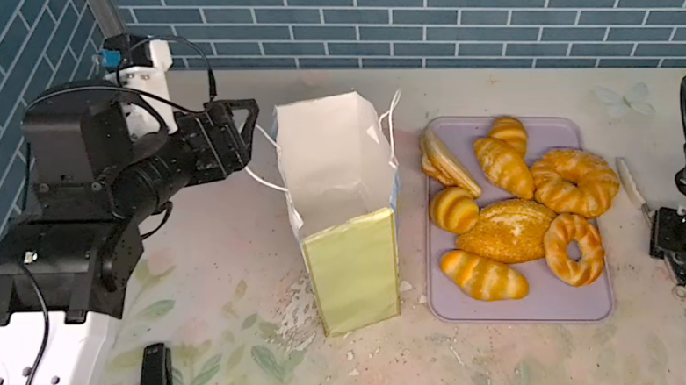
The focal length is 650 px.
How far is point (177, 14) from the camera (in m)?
1.19
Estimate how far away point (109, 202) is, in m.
0.48
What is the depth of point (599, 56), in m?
1.27
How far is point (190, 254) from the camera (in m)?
0.99
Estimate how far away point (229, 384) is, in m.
0.87
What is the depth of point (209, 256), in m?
0.99
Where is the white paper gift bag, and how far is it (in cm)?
(335, 168), 97.5 cm
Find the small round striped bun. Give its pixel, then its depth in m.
(455, 210), 0.968 m
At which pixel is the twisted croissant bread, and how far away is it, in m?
(502, 155), 1.035 m
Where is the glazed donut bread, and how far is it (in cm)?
(578, 228), 96.0 cm
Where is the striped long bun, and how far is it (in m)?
(486, 280), 0.921 m
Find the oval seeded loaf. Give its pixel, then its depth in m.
(506, 231), 0.959 m
